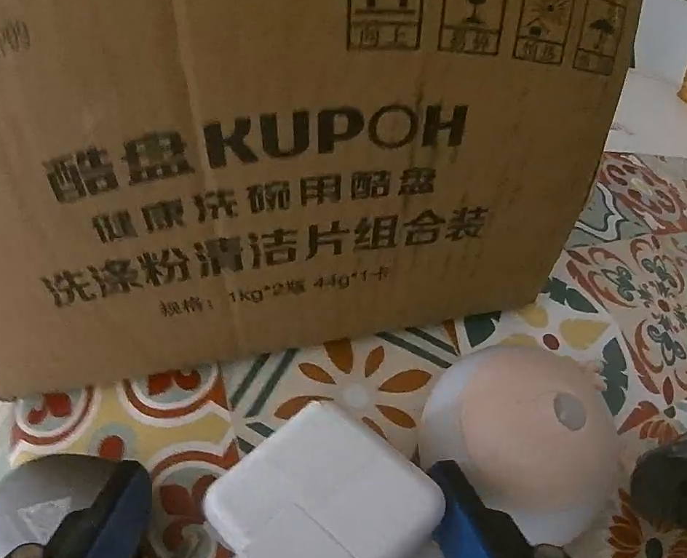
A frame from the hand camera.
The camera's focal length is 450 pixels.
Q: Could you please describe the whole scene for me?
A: A brown carton with printed Chinese text stands on a surface covered in a colourful floral and geometric pattern. In front of it are a white block-like object with rounded corners, a rounded pale pink and white object, and a grey rounded item at the lower left. Dark gripper parts show along the bottom of the view.
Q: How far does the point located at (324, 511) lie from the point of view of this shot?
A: 8.7 cm
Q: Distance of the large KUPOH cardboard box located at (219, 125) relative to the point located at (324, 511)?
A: 8.7 cm
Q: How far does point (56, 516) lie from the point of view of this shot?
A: 9.2 cm
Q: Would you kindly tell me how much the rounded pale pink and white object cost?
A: I'm afraid its price can't be told from the photo.
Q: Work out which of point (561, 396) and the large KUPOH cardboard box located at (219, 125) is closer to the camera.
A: the large KUPOH cardboard box located at (219, 125)
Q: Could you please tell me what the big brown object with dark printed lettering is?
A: A cardboard box
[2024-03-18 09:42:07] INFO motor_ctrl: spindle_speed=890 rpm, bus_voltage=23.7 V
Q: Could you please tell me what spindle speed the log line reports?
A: 890 rpm
